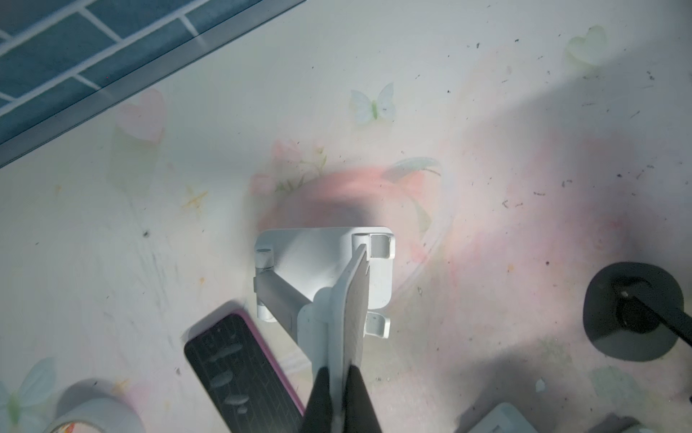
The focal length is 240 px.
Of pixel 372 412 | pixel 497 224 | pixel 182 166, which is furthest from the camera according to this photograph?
pixel 182 166

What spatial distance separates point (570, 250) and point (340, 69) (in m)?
0.266

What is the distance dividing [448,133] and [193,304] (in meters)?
0.295

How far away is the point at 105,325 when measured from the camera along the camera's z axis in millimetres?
254

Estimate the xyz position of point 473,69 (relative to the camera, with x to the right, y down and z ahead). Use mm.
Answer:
(128, -145, 226)

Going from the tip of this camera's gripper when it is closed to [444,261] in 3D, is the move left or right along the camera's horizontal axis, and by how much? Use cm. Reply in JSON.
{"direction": "right", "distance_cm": 10.3}

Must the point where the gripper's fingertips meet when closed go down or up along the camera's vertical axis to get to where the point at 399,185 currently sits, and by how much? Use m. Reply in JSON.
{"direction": "up", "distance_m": 0.096}

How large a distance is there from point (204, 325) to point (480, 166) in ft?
1.002

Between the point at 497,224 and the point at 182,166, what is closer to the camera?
the point at 497,224

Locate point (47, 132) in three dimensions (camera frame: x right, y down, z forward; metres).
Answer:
(-0.320, -0.109, 0.270)

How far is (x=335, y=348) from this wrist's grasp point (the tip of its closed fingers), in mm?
25

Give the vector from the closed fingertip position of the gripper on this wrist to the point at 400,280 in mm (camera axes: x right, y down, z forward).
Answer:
(62, -11, 139)

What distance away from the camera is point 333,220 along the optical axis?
23.6 cm

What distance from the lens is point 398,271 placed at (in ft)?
0.762

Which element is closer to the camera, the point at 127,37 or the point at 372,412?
the point at 372,412

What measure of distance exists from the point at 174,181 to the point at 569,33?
0.394 meters

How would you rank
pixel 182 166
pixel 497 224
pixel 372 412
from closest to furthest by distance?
1. pixel 372 412
2. pixel 497 224
3. pixel 182 166

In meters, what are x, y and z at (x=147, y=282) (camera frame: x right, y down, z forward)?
(-0.195, 0.044, 0.251)

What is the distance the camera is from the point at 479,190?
22.7cm

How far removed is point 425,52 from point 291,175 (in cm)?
16.7

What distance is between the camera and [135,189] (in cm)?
25.1

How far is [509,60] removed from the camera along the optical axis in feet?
0.734

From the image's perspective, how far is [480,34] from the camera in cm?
22.5

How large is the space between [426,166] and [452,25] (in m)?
0.124

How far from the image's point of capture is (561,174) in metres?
0.222

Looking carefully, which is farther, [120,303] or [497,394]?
[120,303]

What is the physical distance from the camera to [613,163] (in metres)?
0.219
